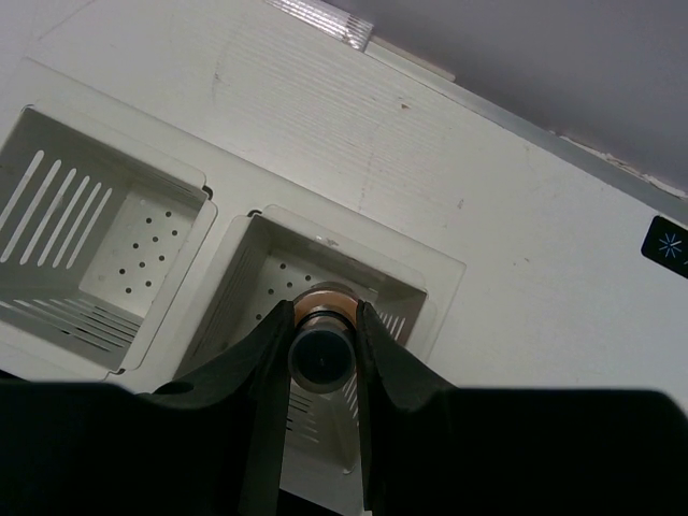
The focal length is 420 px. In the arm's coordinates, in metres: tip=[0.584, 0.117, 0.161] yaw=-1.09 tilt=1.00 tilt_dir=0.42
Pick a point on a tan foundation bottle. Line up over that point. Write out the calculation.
Tan foundation bottle: pixel (323, 360)
Where the gripper would land: (326, 311)
Offset right in the image ≈ -0.003 m
Offset up in the image ≈ -0.014 m
Image right, in the arm's axes = (cos(yaw), sin(yaw)) = (cos(-1.09), sin(-1.09)) = (0.462, -0.887)
Image up, in the arm's axes = (-sin(yaw), cos(yaw)) = (0.887, 0.462)
Move = offset right * image right + offset up * image up = -0.003 * (0.462, -0.887) + (-0.014) * (0.887, 0.462) = (-0.014, -0.004) m
Target = tip + move = (0.584, 0.117) + (-0.014, -0.004) = (0.570, 0.113) m
Length of the move = sqrt((-0.014)^2 + (-0.004)^2) = 0.015 m
Already lined up (within 0.02 m)? 0.015 < 0.02, so yes
